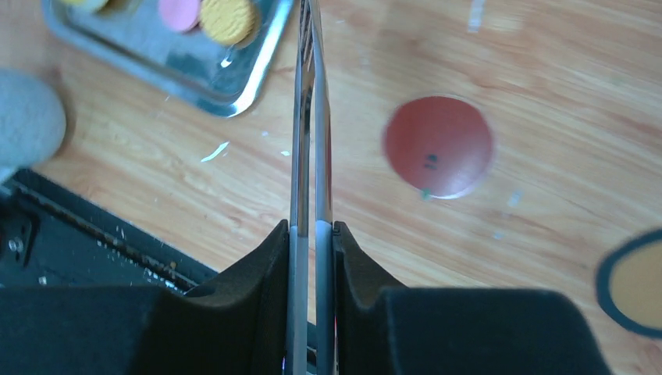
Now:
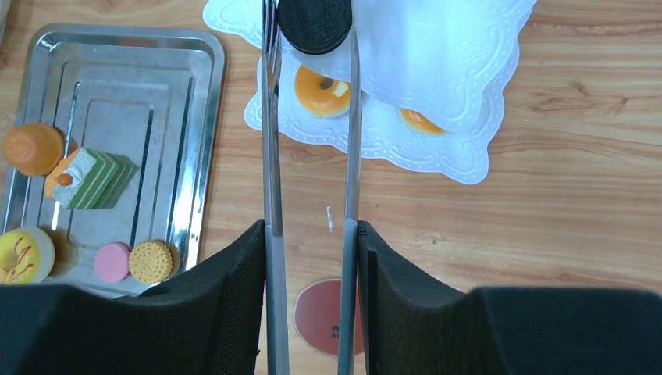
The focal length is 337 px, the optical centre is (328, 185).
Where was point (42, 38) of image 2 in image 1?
out of view
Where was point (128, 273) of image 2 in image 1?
[197, 23]
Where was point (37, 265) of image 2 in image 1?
out of view
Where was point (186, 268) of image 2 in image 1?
[269, 34]
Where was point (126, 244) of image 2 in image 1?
out of view
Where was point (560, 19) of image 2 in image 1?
out of view
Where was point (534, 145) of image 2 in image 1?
out of view
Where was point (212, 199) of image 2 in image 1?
out of view
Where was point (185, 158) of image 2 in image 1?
out of view
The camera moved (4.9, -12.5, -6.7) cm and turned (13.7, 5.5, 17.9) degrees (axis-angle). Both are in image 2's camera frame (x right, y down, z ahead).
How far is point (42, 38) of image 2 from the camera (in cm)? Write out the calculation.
In image 1: out of view, so can't triangulate
Estimated depth ≈ 40.7 cm
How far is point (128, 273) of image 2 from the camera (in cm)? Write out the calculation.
In image 1: (197, 23)
Lens distortion: small
With the camera's turn undone = (197, 23) rotated by (-13.7, -5.5, -17.9) degrees = (138, 158)
Parallax in y = 158 - 273 = -115 px
Pixels from centre = 158 - 185 = -27 px
Depth = (focal length × move down - pixels from centre × move ahead) / parallax = (337 × (-12.5) - (-27) × (-6.7)) / (-115) = (-4212.5 - 180.9) / (-115) = -4393.4 / (-115) = 38.2 cm
